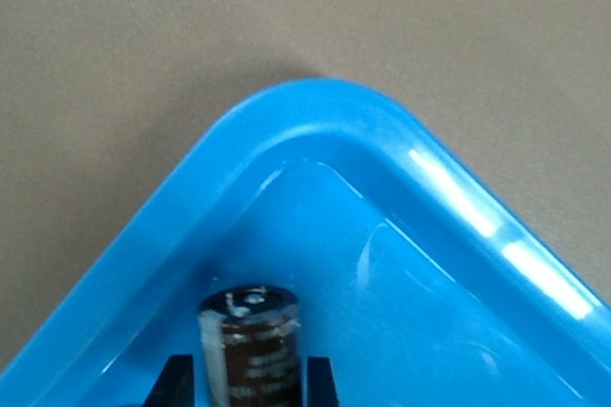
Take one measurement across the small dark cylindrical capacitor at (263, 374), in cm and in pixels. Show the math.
True span: about 2.7 cm
Edges: (208, 378), (299, 372)
Apparent span = sqrt((299 - 208)^2 + (378 - 372)^2) = 91 px
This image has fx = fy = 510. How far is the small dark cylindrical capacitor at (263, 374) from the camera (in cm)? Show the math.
Depth = focal length * true span / apparent span = 510 * 2.7 / 91 = 15.1 cm
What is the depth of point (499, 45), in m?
0.15
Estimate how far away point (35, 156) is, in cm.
15.8
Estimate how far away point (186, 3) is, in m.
0.15
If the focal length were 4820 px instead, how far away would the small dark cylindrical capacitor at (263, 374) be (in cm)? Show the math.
Depth = focal length * true span / apparent span = 4820 * 2.7 / 91 = 143.0 cm
